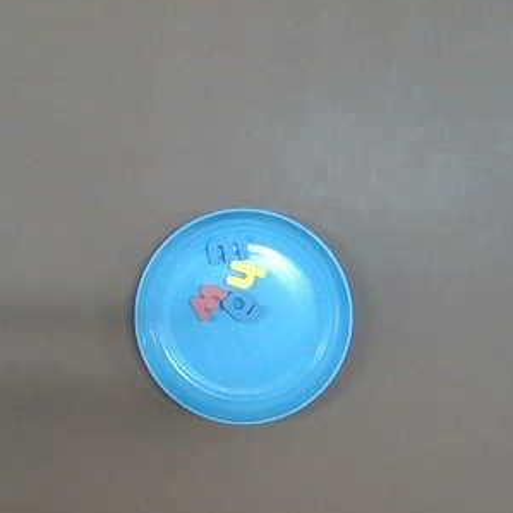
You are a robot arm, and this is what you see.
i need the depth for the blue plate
61.8 centimeters
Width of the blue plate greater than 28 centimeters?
No
